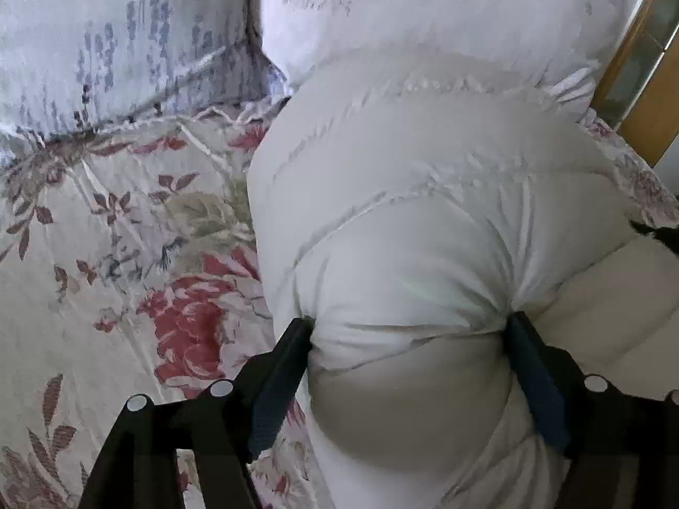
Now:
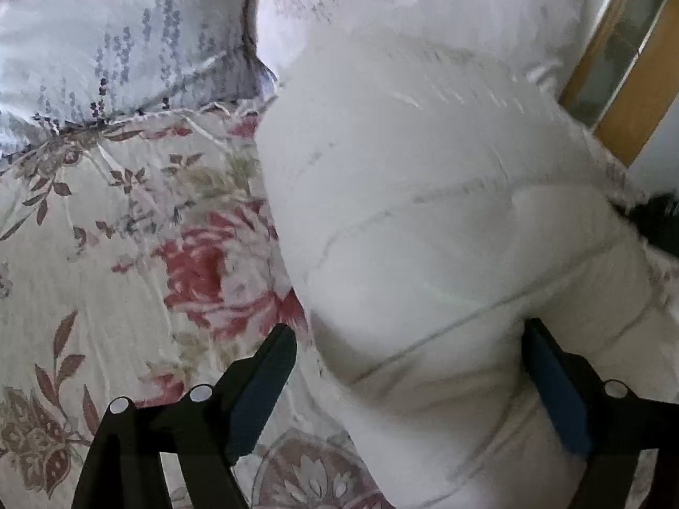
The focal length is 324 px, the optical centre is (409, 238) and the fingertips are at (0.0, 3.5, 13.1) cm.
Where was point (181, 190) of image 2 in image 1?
[171, 223]
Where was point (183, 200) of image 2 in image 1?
[173, 237]
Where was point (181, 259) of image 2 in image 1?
[172, 317]
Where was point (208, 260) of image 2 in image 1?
[203, 319]
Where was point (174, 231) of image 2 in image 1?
[162, 279]
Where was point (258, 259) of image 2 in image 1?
[263, 320]
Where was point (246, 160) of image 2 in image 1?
[245, 181]
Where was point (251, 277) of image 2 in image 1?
[256, 346]
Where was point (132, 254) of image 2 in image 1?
[115, 307]
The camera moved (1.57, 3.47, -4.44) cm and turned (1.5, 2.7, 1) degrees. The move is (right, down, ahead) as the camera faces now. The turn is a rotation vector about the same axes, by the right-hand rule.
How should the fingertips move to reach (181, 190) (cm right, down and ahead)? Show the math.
In image 1: (171, 223)
Lens distortion: too large to triangulate
Depth ≈ 20.5 cm
Right of the camera ≈ -17.7 cm
Down from the camera ≈ -3.7 cm
Offset = (right, down, depth) - fingertips = (-17.7, -3.7, 20.5) - (0.0, 3.5, 13.1) = (-17.7, -7.2, 7.4) cm
Would the fingertips close on that exact spot? no
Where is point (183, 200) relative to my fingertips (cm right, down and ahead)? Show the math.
In image 1: (173, 237)
Lens distortion: too large to triangulate
Depth ≈ 20.0 cm
Right of the camera ≈ -17.1 cm
Down from the camera ≈ -2.8 cm
Offset = (right, down, depth) - fingertips = (-17.1, -2.8, 20.0) - (0.0, 3.5, 13.1) = (-17.1, -6.3, 6.9) cm
Would the fingertips close on that exact spot? no
